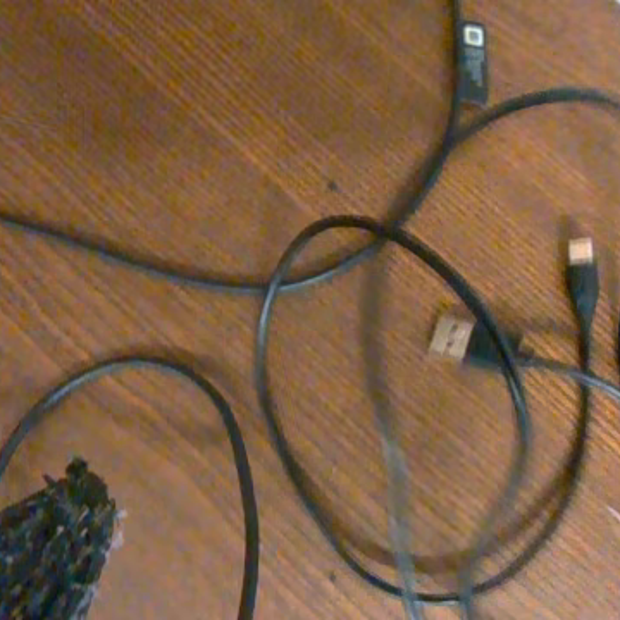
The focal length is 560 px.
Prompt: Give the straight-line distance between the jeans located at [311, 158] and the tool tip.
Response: This photo doesn't show any jeans.

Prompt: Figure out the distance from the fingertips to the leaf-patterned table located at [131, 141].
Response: No leaf-patterned table in view, so I can't say.

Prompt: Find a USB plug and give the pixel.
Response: [452, 336]

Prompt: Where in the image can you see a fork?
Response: This image doesn't seem to have a fork in it.

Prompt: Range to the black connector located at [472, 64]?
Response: Maybe 22.1 cm.

